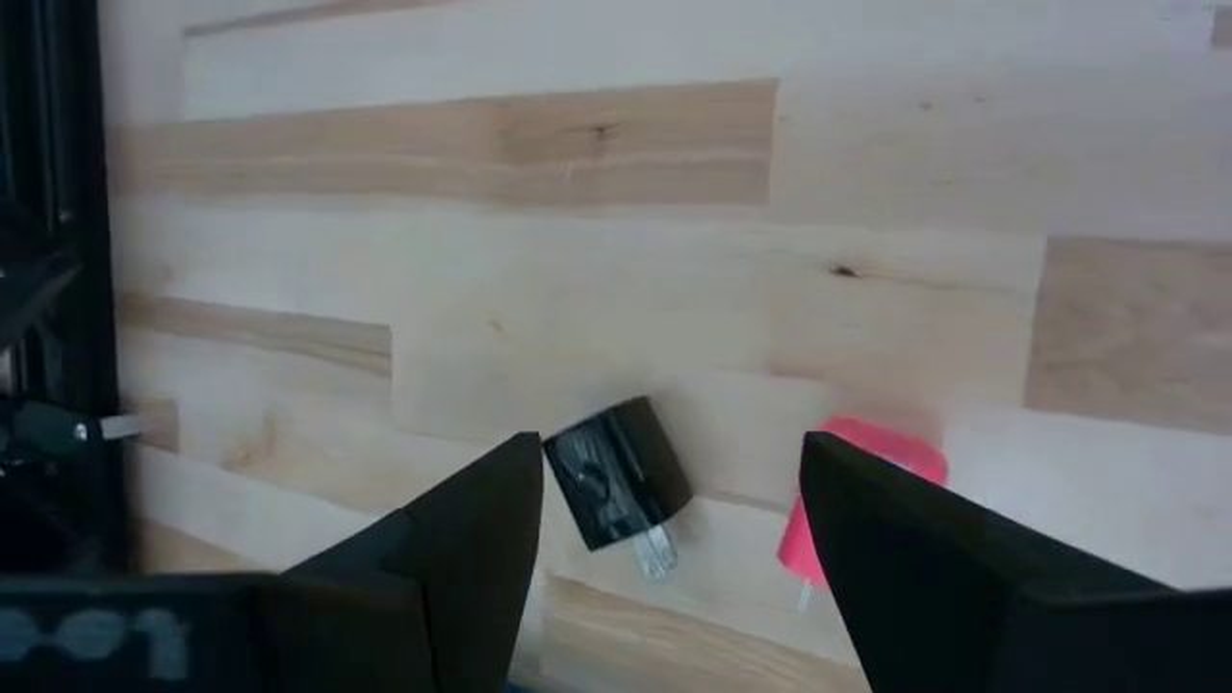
(1) Measure the black charger for me, longest side. Give it in centimeters.
Solution: Estimated 5 cm.
(2) To grasp the black charger, what opening width is needed? Give it in centimeters.
Solution: Something like 4 cm.
